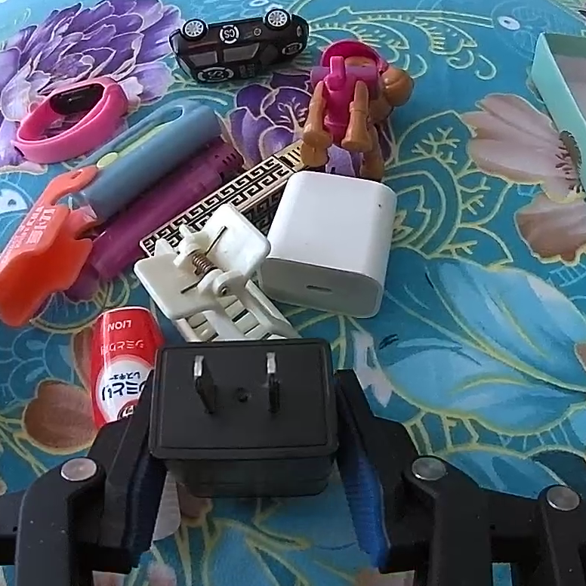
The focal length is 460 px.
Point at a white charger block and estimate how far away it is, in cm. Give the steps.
Location: (331, 230)
Edge pixels: (316, 308), (342, 176)
Size in pixels = sqrt((342 - 316)^2 + (308 - 176)^2) = 135 px
True size: about 4.8 cm
Distance from the camera = focal length * true size / size in pixels = 460 * 4.8 / 135 = 16.4 cm
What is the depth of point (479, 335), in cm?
14.5
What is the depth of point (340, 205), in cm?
15.5
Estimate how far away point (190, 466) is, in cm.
8.7
